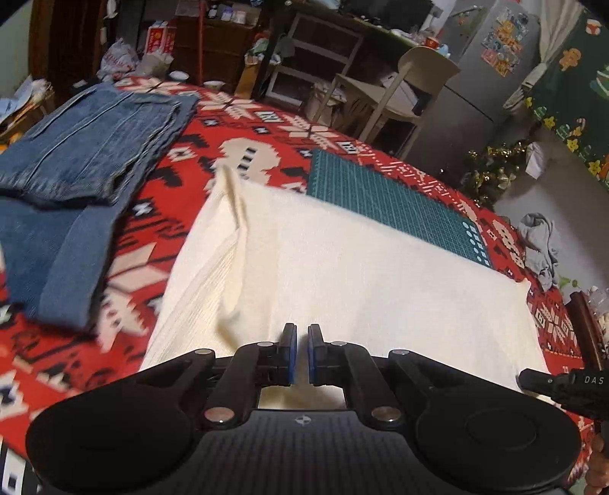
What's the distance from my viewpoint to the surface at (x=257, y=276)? 18.5 cm.
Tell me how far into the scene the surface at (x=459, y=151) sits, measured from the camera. 152.9 cm.
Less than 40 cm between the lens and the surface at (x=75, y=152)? Yes.
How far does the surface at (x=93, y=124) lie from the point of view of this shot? 19.4 cm.
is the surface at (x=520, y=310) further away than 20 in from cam No.
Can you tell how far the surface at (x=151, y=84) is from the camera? 33.7 cm.
